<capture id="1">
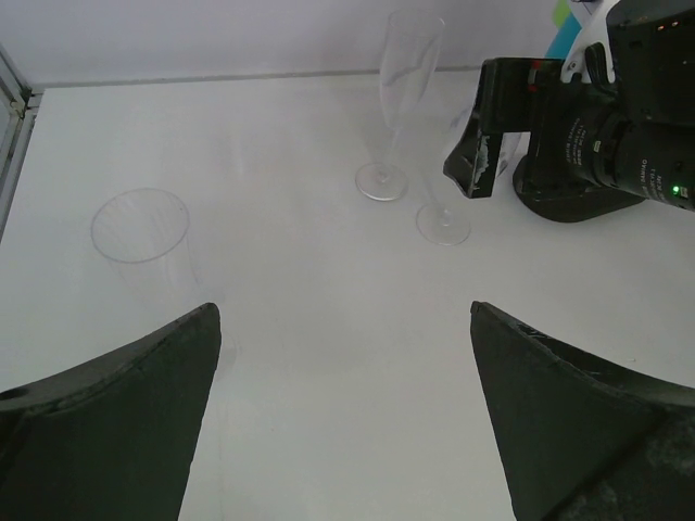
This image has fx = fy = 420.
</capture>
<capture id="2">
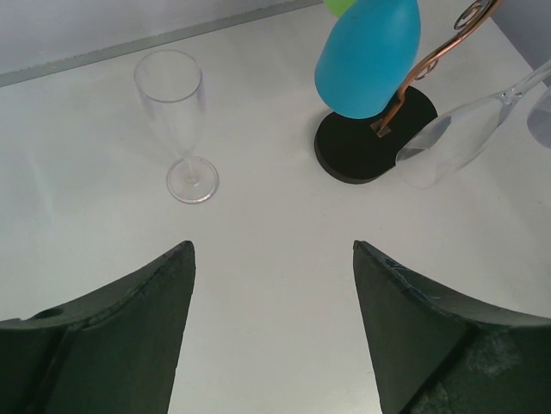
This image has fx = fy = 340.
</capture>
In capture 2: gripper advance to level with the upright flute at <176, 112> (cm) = 15.4
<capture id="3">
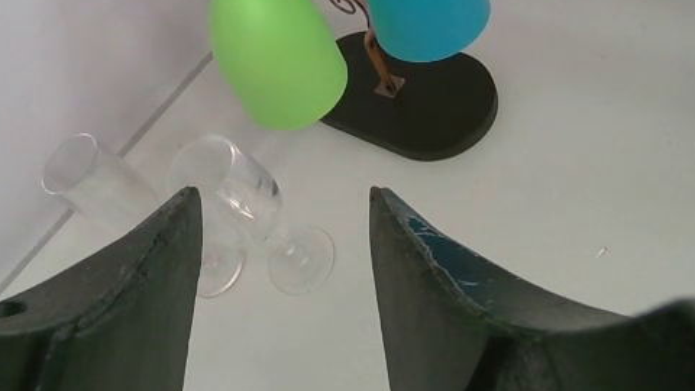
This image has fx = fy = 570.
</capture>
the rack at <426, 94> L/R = right
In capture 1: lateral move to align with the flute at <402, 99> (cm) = right 5.7
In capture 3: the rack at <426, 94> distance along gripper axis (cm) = 30.4
